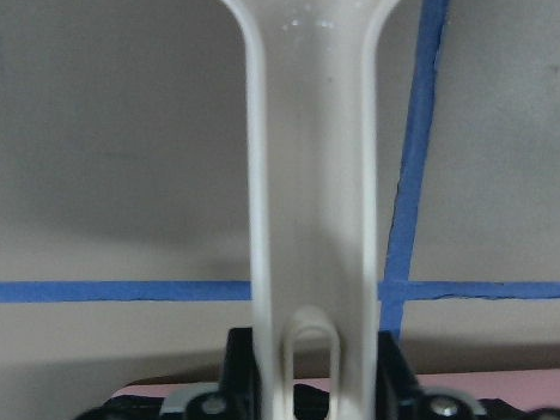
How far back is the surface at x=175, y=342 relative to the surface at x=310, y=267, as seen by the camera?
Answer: 7.6cm
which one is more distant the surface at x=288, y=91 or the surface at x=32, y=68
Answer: The surface at x=32, y=68
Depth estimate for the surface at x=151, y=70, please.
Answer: 19.8cm
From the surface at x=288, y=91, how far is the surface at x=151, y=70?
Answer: 6.8cm
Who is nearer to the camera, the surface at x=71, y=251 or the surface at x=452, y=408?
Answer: The surface at x=452, y=408
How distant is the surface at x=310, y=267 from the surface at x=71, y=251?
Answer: 10.9cm
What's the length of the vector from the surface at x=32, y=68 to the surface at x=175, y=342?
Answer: 11.9cm
